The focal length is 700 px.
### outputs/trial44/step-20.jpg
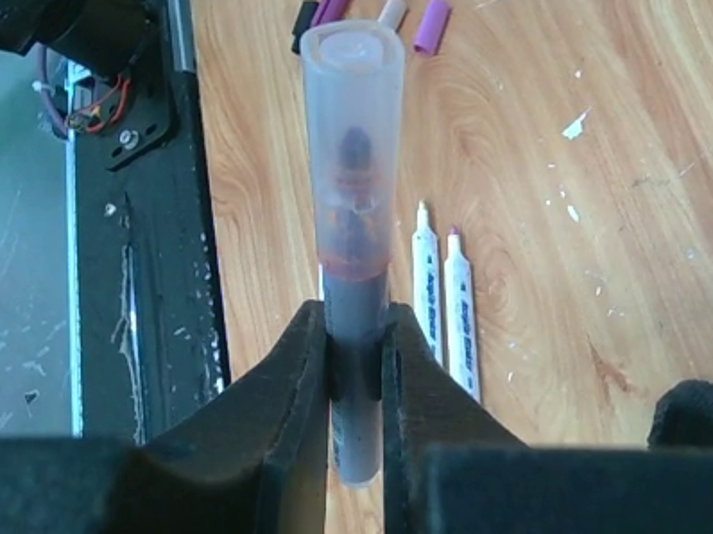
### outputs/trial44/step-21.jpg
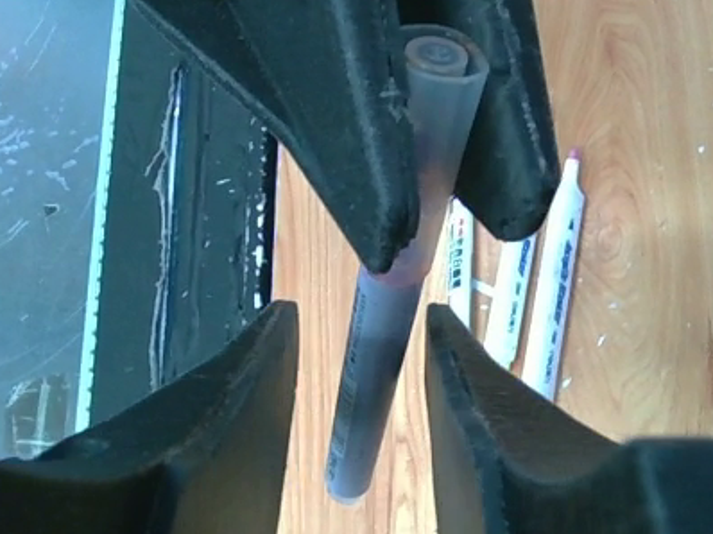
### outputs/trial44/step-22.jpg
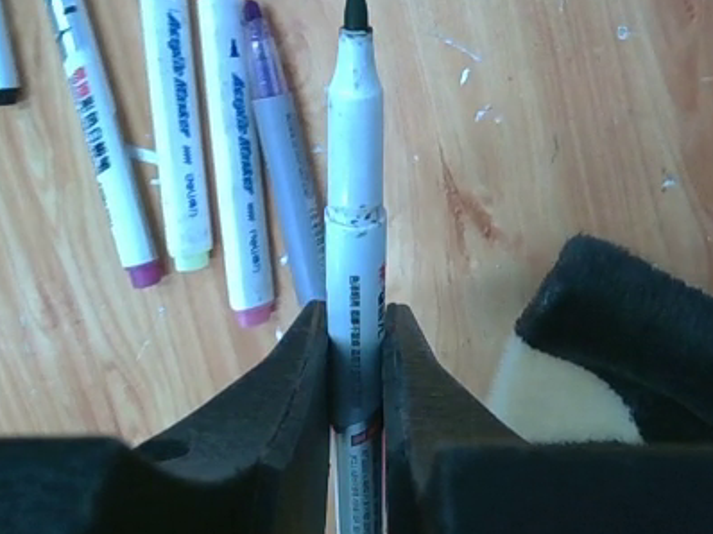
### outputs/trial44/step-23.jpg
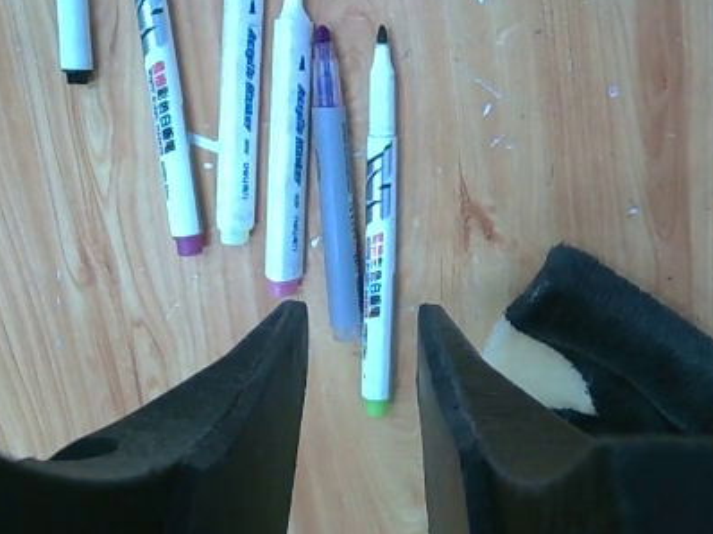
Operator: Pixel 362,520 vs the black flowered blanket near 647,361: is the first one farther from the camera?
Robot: Yes.
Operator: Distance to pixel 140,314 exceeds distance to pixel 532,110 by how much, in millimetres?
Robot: 44 mm.
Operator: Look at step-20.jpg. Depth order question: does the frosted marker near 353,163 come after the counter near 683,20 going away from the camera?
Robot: No.
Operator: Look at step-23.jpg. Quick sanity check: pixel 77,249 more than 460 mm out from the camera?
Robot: No.
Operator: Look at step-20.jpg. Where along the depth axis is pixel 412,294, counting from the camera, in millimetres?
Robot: 349 mm.
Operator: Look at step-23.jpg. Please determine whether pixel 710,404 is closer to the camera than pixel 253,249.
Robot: Yes.
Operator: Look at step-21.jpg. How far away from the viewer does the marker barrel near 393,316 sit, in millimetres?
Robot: 116 mm.
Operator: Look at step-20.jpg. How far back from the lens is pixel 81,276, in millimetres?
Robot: 500 mm.
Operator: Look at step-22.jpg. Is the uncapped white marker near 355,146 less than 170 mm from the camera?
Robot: Yes.
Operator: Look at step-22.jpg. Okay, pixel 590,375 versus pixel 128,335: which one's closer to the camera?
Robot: Pixel 590,375.
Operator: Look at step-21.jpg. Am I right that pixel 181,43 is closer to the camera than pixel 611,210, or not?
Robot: Yes.
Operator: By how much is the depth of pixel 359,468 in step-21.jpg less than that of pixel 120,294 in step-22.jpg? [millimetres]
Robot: 75 mm.
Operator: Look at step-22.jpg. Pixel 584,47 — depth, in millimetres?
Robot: 168 mm.
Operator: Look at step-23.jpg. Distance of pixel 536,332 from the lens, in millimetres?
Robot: 228 mm.
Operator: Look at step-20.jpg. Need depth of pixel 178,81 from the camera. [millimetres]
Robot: 497 mm.
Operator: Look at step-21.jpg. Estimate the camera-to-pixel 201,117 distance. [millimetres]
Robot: 397 mm.
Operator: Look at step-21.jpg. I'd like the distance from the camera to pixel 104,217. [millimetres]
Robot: 425 mm.
